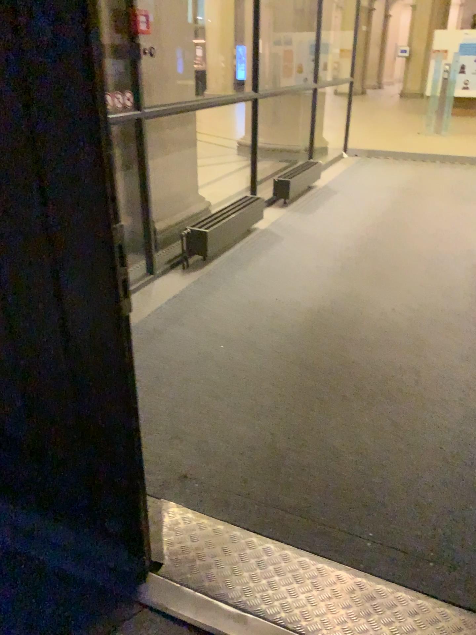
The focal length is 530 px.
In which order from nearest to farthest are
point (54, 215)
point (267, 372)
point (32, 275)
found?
point (54, 215), point (32, 275), point (267, 372)

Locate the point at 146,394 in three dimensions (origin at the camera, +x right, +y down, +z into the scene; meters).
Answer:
(-0.44, 0.40, 2.54)

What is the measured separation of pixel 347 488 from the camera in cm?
200

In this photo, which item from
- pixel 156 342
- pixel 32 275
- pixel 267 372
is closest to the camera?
pixel 32 275

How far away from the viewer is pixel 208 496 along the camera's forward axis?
1946 mm

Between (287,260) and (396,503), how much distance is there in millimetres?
2510

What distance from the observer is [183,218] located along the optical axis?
15.1 feet

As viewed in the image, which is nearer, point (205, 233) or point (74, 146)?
point (74, 146)

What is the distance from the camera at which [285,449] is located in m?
2.20

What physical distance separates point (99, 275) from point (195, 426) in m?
1.33

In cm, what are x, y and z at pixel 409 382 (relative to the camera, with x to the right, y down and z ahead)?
(87, 36, 265)

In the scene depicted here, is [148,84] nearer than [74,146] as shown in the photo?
No

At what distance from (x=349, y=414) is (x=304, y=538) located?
0.76 m

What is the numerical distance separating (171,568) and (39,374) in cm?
74

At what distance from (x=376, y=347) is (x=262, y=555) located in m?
1.55

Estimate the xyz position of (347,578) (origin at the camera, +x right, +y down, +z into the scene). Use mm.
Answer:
(342, 829, 1634)

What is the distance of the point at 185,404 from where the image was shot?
2477 millimetres

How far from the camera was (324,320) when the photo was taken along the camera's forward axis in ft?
10.7

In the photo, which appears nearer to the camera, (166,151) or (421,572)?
(421,572)

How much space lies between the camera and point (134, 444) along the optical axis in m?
1.37

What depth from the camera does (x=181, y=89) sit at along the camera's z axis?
438 centimetres

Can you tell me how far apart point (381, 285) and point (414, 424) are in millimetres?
1565

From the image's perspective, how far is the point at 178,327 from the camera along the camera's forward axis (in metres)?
3.15
